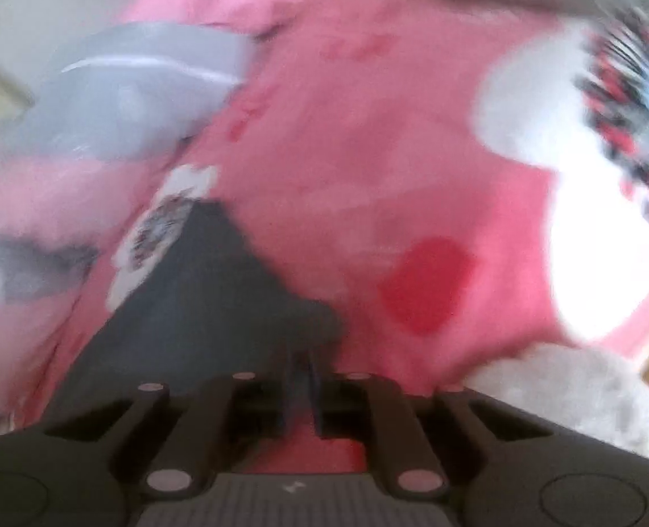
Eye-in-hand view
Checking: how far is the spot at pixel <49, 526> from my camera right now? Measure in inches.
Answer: 1.6 inches
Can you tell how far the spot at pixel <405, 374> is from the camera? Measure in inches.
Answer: 6.9 inches
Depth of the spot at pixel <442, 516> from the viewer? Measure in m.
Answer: 0.050 metres
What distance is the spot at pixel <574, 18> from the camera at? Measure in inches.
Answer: 8.2 inches
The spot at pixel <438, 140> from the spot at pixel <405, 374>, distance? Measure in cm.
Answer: 14.7 centimetres
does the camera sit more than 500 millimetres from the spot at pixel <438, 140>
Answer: no
